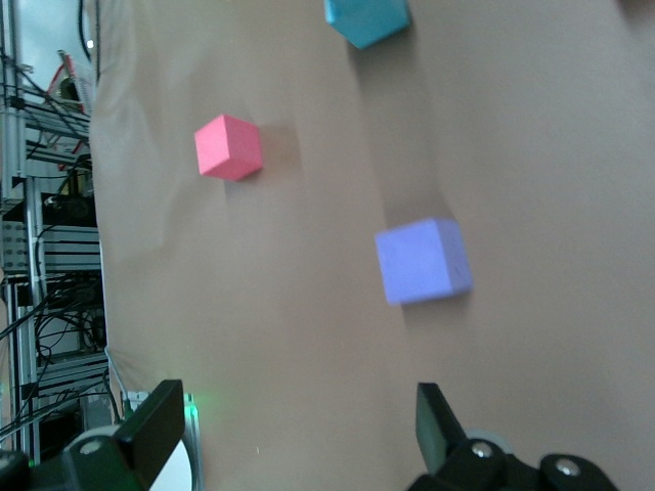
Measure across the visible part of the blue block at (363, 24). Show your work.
Physical span ≈ 8.2 cm
Opposite edges: (330, 24), (408, 24)
Span in pixels = 408 - 330 = 78 px
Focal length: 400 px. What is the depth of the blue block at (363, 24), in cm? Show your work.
Depth = focal length × physical span / span in pixels = 400 × 8.2 / 78 = 42.1 cm
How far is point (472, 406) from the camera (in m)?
0.363
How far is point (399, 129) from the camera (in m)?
0.414
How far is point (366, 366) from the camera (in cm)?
42.9
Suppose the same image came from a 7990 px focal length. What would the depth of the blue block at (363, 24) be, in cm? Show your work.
Depth = focal length × physical span / span in pixels = 7990 × 8.2 / 78 = 840.0 cm
